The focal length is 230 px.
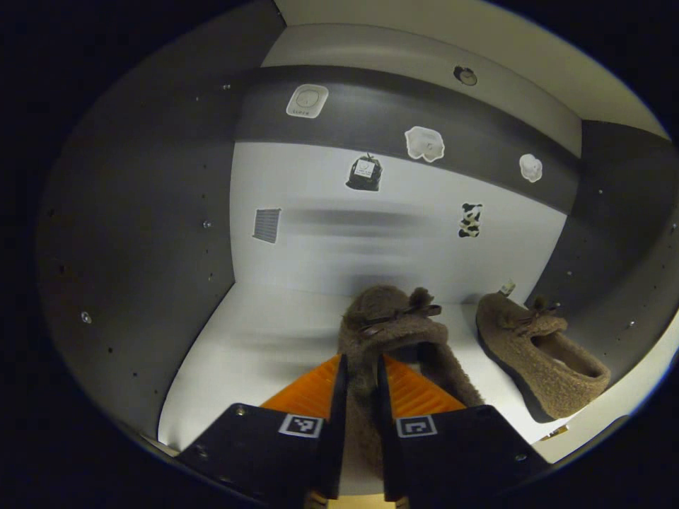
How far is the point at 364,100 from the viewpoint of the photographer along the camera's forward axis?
6.90 inches

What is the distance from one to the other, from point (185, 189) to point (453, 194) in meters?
0.266

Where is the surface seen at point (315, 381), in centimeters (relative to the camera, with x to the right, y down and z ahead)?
(-1.6, 7.9, 10.6)

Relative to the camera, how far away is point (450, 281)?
0.284m

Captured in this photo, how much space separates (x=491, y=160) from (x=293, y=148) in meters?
0.225

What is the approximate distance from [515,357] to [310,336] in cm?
21.5

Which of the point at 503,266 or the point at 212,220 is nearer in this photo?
the point at 212,220

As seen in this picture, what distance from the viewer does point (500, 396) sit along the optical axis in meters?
0.136

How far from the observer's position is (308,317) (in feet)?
0.779

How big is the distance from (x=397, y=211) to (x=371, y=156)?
7.4 centimetres

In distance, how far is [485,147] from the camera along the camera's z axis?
0.194m

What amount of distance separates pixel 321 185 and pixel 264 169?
64 millimetres

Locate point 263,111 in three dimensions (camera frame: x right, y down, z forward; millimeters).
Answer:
(-83, -164, 178)

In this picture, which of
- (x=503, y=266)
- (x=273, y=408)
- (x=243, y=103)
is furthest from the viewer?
(x=503, y=266)

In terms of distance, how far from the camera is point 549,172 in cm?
19.6

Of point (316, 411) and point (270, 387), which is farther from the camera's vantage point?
point (270, 387)

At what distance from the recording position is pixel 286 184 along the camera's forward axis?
0.727 feet

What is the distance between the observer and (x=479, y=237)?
0.252 meters

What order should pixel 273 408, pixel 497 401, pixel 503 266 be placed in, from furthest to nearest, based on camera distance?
pixel 503 266 > pixel 497 401 > pixel 273 408

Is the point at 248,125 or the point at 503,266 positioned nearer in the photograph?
the point at 248,125

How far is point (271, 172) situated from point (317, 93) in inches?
4.12

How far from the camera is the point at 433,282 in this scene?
11.20 inches

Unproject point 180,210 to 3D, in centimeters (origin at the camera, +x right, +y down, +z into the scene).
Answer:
(-12.6, -3.9, 14.2)
